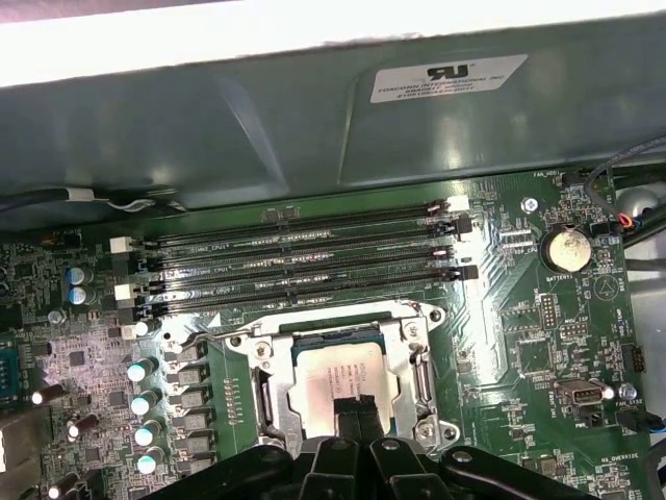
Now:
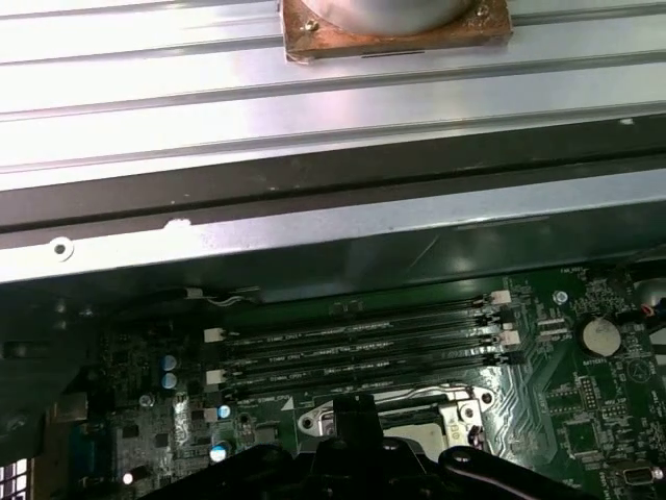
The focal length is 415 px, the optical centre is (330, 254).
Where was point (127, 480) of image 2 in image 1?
[37, 399]
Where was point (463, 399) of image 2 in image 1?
[409, 317]
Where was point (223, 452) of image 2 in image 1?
[142, 371]
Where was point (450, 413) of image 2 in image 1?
[392, 331]
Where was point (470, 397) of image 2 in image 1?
[417, 314]
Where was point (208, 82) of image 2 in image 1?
out of view
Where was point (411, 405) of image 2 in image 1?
[350, 323]
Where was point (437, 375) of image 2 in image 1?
[381, 291]
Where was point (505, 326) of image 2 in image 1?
[462, 237]
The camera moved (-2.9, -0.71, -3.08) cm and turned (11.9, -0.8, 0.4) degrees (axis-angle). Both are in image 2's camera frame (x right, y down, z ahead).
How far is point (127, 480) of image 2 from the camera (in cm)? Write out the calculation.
Match in image 1: (37, 399)
Lens distortion: small
Corrected for the turn = (37, 399) rotated by (-11.9, 0.8, -0.4) degrees = (18, 505)
Disparity in x = 18 - 127 = -109 px
Pixels from centre = 18 - 330 = -312 px
Depth = (focal length * move right - pixels from centre * move ahead) / disparity = (415 * (-2.9) - (-312) * (-3.08)) / (-109) = (-1203.5 - 960.96) / (-109) = -2164.46 / (-109) = 19.9 cm
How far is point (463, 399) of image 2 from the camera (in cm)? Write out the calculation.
Match in image 1: (409, 317)
Lens distortion: small
Corrected for the turn = (409, 317) rotated by (-11.9, 0.8, -0.4) degrees = (420, 409)
Disparity in x = 420 - 463 = -43 px
Pixels from centre = 420 - 330 = 90 px
Depth = (focal length * move right - pixels from centre * move ahead) / disparity = (415 * (-2.9) - 90 * (-3.08)) / (-43) = (-1203.5 - (-277.2)) / (-43) = -926.3 / (-43) = 21.5 cm
